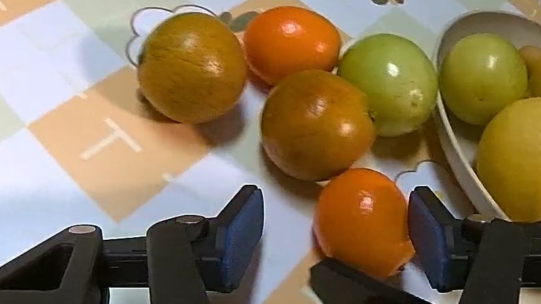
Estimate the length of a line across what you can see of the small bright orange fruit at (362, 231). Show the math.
Real span ≈ 3.3 cm
Endpoints: (348, 263), (388, 178)
Span in pixels = √((388 − 348)² + (263 − 178)²) = 94 px
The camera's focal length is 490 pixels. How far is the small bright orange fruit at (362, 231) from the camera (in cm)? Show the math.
Distance = focal length × real span / span in pixels = 490 × 3.3 / 94 = 17.2 cm
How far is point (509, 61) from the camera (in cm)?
23.2
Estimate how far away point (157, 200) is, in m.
0.17
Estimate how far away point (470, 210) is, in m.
0.22
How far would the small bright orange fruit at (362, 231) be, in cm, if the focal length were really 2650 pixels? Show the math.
Distance = focal length × real span / span in pixels = 2650 × 3.3 / 94 = 93.0 cm
